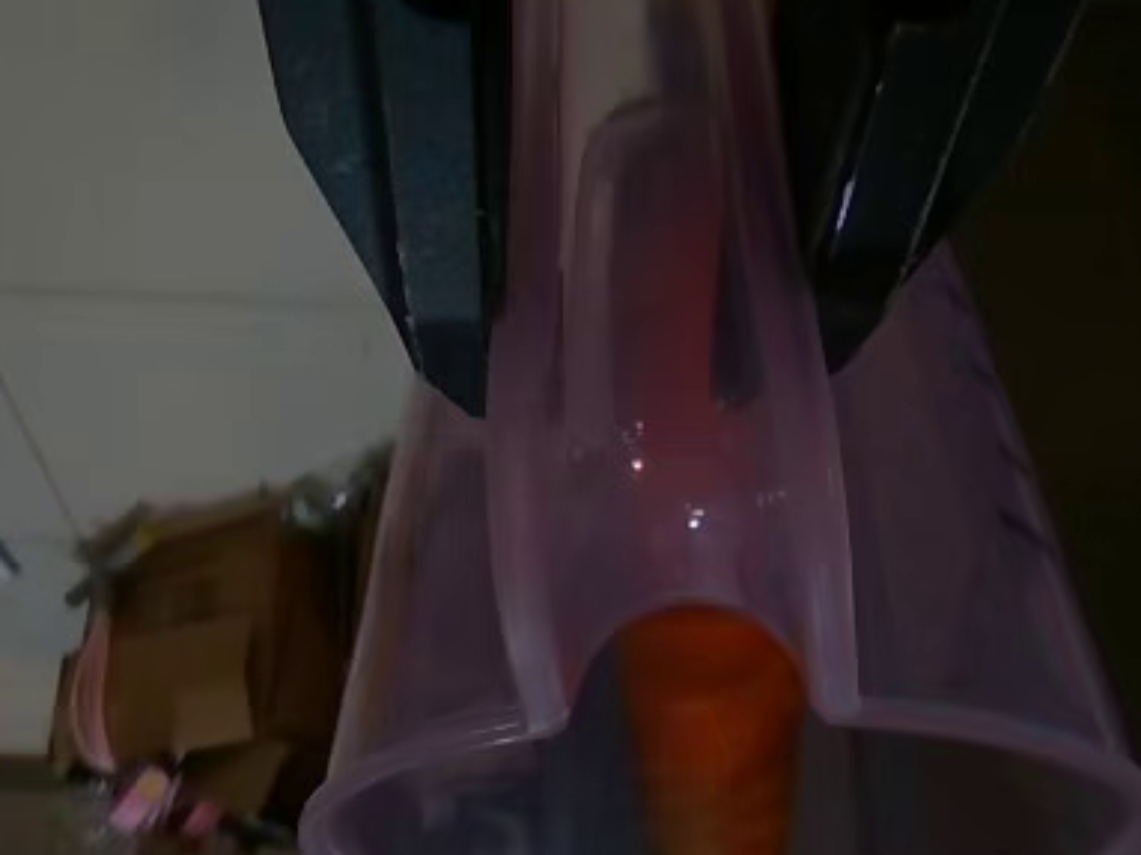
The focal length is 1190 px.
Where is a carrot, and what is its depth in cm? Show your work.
Location: (713, 796)
Edges: (648, 819), (794, 793)
Size in pixels = √((794 - 648)² + (819 - 793)²) = 148 px
True size ≈ 1.4 cm
Depth = focal length · true size / size in pixels = 1190 · 1.4 / 148 = 11.3 cm
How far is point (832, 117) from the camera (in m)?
0.072
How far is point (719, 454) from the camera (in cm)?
8.1
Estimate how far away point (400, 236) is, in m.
0.075
